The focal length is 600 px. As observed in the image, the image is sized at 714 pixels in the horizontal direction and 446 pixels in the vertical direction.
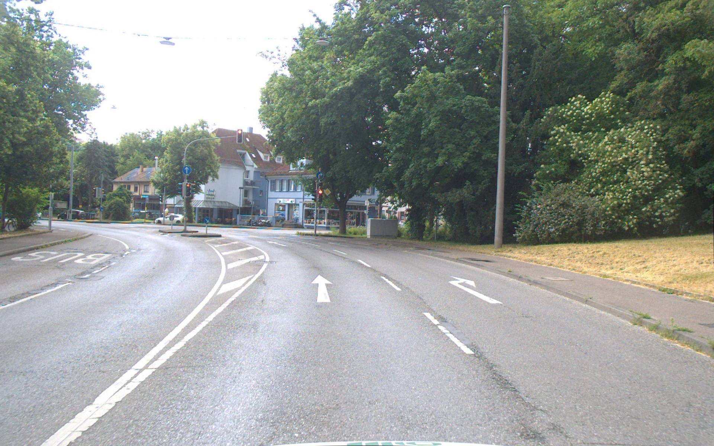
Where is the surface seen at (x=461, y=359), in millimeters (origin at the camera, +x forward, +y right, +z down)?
(6599, 1088, 1464)

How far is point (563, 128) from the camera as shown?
27.5 m

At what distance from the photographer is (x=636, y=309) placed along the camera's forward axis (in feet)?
31.5

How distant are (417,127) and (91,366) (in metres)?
24.3

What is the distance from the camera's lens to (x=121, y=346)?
6.96m

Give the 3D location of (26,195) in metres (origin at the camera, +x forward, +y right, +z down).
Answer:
(31.62, -17.71, -1.21)

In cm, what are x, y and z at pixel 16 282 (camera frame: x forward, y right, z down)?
(1282, -738, 128)

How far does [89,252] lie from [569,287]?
55.0 feet

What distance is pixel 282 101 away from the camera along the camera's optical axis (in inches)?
1336

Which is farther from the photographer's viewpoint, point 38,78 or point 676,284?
point 38,78

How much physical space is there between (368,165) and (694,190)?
17533 mm

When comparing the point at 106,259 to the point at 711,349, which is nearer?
the point at 711,349

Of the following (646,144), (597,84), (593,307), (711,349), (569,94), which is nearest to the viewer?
(711,349)

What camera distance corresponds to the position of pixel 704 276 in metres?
12.6

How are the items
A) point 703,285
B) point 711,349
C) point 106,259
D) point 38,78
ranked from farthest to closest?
point 38,78 → point 106,259 → point 703,285 → point 711,349

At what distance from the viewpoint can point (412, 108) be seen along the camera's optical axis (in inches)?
1272

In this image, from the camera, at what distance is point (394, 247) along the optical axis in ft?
95.9

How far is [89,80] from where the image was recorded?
48.4 meters

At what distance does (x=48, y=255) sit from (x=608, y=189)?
2153 cm

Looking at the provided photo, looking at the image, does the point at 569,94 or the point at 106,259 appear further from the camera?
the point at 569,94

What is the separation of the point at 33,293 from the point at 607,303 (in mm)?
10702

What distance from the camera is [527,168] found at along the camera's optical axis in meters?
31.2

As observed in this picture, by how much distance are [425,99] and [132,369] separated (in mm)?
23005
